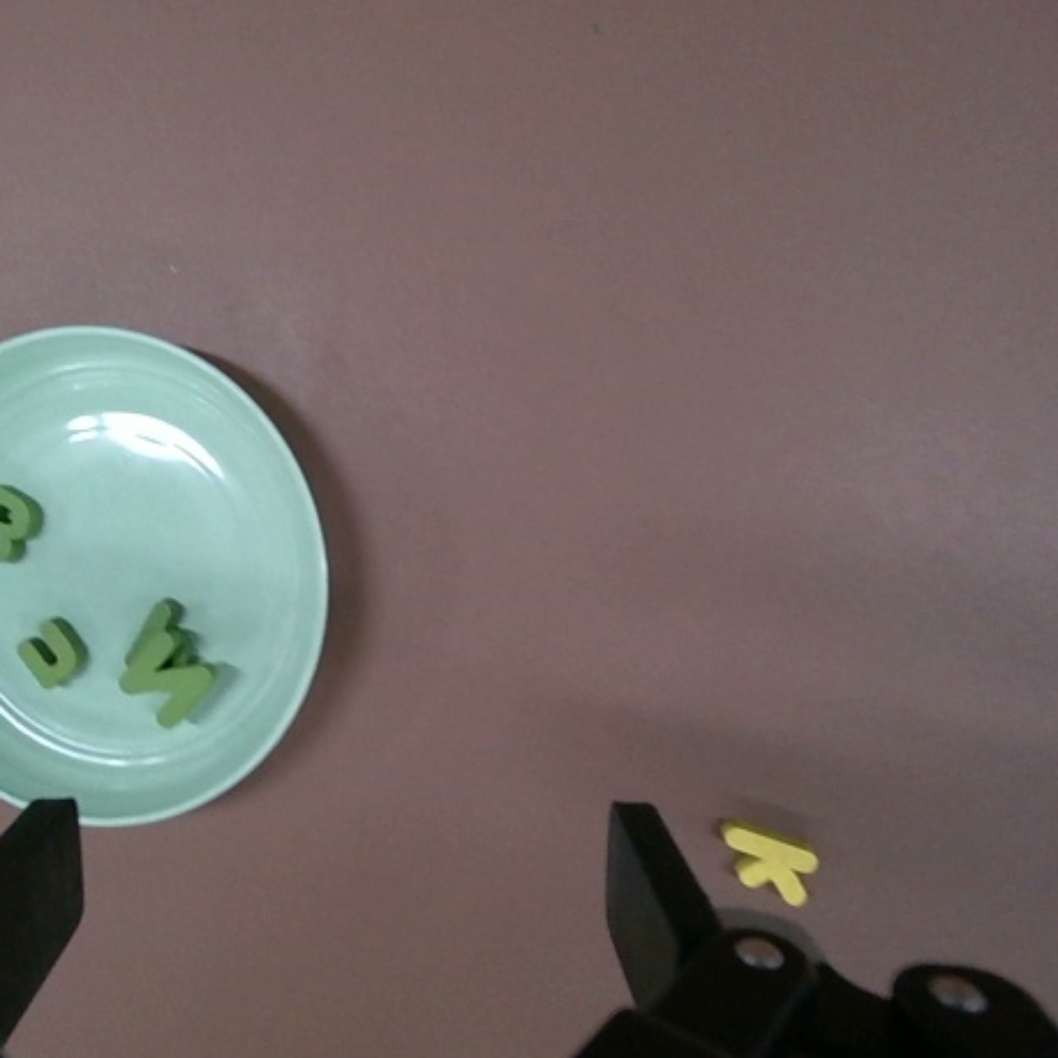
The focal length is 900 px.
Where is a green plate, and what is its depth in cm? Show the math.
Pixel: (169, 490)
Endpoints: (97, 329), (97, 823)
Span in pixels = 823 - 329 = 494 px
Actual span: about 19.7 cm
Depth = focal length * actual span / span in pixels = 900 * 19.7 / 494 = 35.9 cm
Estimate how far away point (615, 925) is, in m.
0.144
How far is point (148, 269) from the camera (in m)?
0.367
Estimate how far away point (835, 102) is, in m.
0.319
